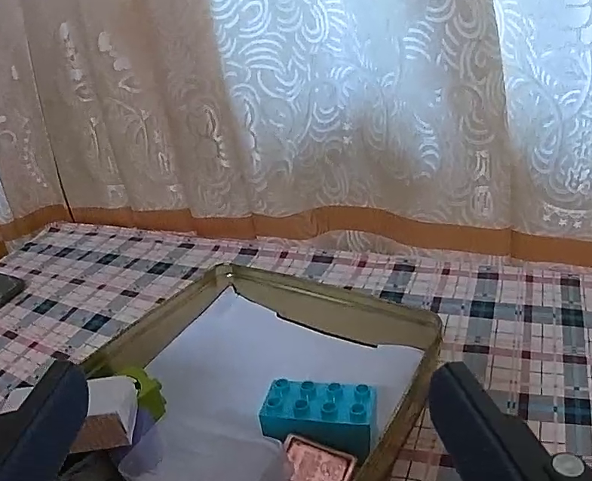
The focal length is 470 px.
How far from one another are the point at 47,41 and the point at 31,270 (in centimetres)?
30.1

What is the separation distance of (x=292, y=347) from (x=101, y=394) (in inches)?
6.50

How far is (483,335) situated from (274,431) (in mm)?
196

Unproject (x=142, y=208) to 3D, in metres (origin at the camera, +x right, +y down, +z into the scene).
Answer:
(-0.203, -0.043, 0.591)

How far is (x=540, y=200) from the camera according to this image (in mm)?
402

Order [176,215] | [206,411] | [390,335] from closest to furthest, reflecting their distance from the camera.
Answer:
[206,411]
[390,335]
[176,215]

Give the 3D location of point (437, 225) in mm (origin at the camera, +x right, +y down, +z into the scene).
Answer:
(144, -15, 457)

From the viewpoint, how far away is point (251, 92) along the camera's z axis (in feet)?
1.432

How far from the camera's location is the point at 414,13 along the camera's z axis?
0.355 metres

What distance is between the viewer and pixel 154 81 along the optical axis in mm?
487

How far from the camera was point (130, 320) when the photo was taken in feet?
1.366

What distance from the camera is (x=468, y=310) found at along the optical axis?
15.07 inches

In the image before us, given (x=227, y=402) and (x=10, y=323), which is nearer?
(x=227, y=402)

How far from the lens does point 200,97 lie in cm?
46.3

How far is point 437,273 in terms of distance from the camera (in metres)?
0.439

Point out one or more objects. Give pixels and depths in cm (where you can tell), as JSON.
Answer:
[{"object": "clear plastic box", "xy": [210, 473]}, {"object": "blue brick", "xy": [317, 409], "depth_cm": 24.9}, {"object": "gold metal tray", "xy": [429, 344]}]

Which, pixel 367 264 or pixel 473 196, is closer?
pixel 473 196

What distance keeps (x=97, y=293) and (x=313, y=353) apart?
0.836ft
